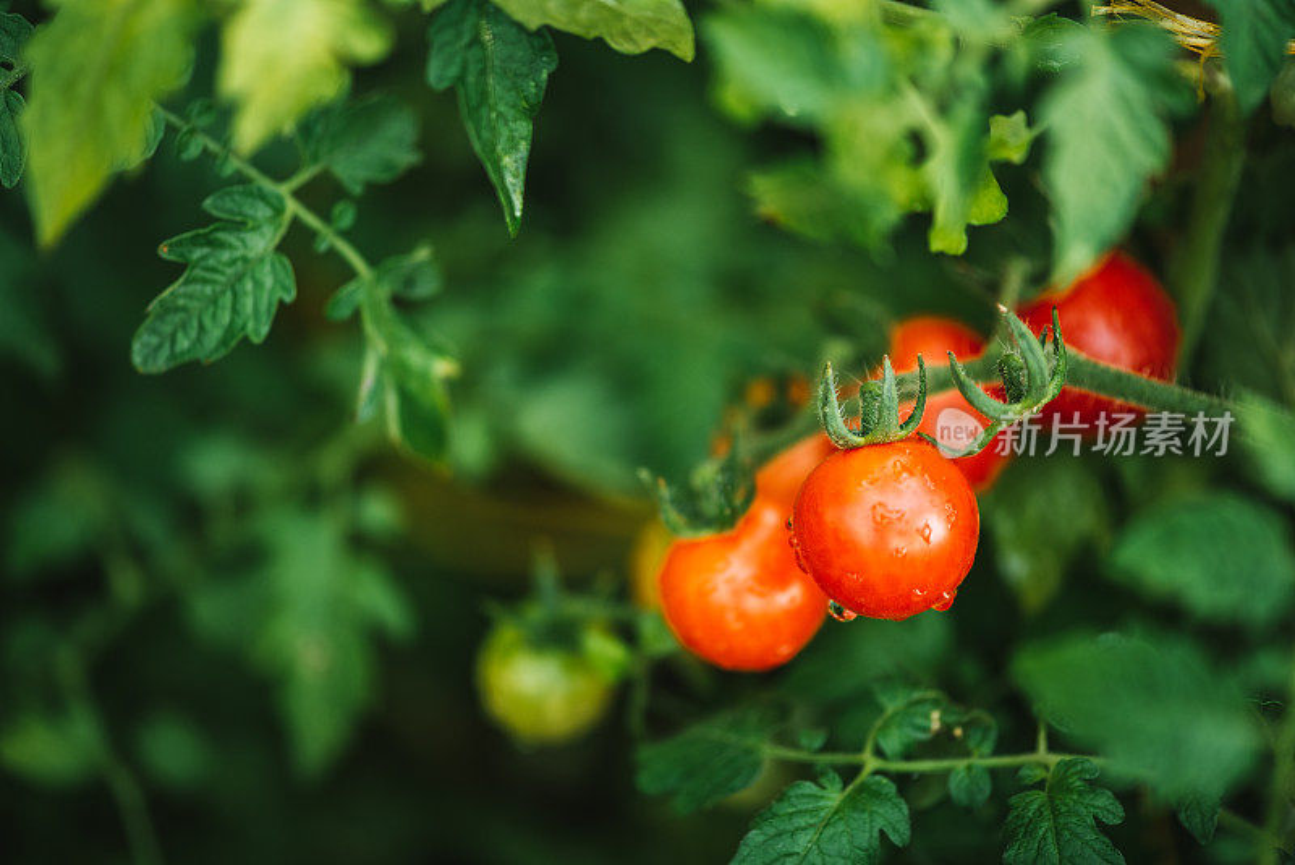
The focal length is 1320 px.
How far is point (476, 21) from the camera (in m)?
0.198
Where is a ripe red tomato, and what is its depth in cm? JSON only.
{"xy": [887, 528], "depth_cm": 18.7}
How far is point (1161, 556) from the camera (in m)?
0.168
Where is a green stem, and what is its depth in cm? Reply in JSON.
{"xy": [920, 765], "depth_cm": 20.6}
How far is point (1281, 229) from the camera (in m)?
0.244
